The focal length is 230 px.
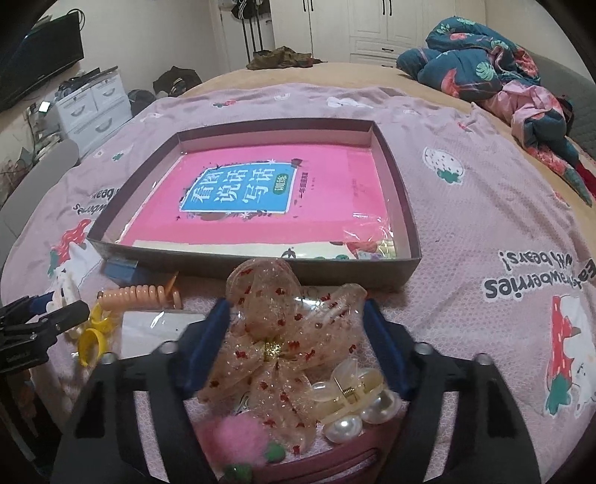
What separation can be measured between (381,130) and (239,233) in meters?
0.271

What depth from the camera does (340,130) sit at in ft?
0.915

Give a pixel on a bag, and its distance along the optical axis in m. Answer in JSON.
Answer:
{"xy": [155, 334], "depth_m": 0.125}

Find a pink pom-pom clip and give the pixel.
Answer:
[242,439]

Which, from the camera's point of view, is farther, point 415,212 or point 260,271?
point 415,212

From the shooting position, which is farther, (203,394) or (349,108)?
(349,108)

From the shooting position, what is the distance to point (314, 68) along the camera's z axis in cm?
94.9

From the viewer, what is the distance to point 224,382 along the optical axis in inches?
3.79

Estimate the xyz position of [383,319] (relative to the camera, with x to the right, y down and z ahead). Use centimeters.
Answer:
(3.8, 3.3, 9.0)

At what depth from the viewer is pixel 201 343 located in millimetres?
75

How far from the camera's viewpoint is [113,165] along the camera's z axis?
1.102 feet

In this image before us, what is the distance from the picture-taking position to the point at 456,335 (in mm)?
119

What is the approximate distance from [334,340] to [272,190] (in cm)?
16.7

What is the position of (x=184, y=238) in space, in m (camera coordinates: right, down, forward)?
(-0.107, -0.006, 0.202)

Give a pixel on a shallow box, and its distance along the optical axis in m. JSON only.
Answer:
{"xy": [400, 209], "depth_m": 0.171}

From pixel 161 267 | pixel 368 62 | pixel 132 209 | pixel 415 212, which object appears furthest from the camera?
pixel 368 62

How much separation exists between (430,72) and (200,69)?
2721 mm

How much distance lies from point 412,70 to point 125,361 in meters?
1.399

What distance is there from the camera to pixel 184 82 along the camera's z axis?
157.8cm

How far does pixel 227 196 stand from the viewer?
0.233 metres

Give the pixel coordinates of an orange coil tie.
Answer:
(139,296)

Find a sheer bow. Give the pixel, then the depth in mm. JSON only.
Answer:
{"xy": [275, 335], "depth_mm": 114}

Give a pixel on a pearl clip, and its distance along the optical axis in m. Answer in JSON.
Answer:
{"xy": [352, 400], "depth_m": 0.090}
